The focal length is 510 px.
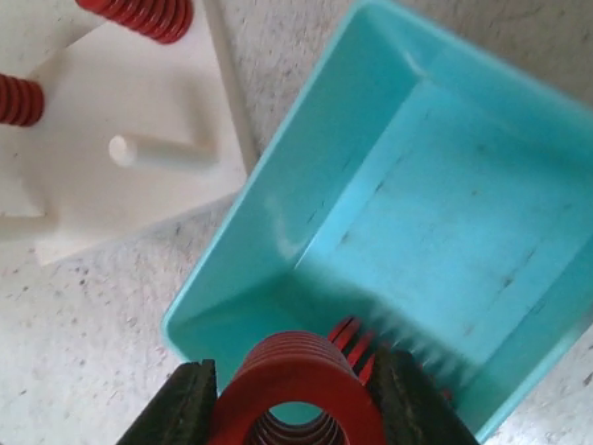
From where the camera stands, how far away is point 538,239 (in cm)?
19.8

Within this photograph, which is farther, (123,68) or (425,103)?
(123,68)

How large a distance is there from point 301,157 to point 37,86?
207mm

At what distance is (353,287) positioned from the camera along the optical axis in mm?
232

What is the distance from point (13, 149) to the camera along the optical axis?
13.36 inches

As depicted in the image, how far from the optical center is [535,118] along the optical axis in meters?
0.175

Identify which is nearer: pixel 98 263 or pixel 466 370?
pixel 466 370

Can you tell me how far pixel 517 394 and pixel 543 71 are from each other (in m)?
0.125

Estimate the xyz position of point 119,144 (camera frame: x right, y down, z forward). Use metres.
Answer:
(-0.069, -0.030, 0.198)

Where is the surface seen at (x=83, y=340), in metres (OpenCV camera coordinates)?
(-0.131, 0.072, 0.314)

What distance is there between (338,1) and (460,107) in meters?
0.077

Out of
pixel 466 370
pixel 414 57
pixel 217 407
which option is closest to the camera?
pixel 217 407

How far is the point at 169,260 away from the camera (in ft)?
0.927

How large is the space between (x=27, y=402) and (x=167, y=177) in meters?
0.199

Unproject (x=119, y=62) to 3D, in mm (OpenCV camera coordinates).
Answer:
(-99, -89, 279)

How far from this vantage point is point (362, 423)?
0.085 metres

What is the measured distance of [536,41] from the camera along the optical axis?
0.199 metres

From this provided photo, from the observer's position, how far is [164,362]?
0.931 ft

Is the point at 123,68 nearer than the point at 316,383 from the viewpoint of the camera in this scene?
No

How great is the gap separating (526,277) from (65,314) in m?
0.266

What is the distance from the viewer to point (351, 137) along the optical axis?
0.206 m

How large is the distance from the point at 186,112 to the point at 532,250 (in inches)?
6.70

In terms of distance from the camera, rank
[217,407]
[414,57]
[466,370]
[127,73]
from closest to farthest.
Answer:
[217,407] → [414,57] → [466,370] → [127,73]
